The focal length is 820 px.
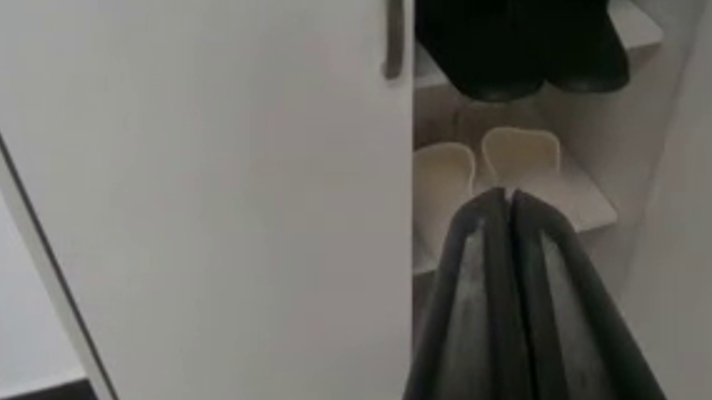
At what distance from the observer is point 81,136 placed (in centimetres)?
42.9

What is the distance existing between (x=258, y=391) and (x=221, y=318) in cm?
9.0

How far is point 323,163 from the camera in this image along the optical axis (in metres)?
0.49

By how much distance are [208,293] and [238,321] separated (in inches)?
1.41

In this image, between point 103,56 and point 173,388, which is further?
point 173,388

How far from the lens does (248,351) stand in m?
0.58

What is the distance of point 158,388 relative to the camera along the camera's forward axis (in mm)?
573

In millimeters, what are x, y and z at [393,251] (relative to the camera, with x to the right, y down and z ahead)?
(27, 35, 562)

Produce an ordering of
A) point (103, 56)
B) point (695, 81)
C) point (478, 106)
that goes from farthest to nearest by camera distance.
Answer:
point (478, 106) → point (695, 81) → point (103, 56)

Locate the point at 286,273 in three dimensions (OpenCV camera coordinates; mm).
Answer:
(-44, 48, 542)

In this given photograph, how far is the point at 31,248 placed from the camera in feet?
1.51

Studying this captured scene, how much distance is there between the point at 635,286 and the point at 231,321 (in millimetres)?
378

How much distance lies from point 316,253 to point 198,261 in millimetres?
75

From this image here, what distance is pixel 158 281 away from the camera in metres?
0.51

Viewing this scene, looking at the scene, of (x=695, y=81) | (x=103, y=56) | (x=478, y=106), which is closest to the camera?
(x=103, y=56)

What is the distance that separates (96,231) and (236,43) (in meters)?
0.13

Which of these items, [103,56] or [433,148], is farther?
[433,148]

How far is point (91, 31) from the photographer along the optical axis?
0.40 m

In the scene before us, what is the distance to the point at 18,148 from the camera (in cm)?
42.2

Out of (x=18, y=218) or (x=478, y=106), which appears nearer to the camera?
(x=18, y=218)

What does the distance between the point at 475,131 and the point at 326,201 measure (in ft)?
1.06

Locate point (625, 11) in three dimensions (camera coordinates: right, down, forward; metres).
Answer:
(0.207, -0.144, 0.622)

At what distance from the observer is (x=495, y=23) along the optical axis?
22.76 inches
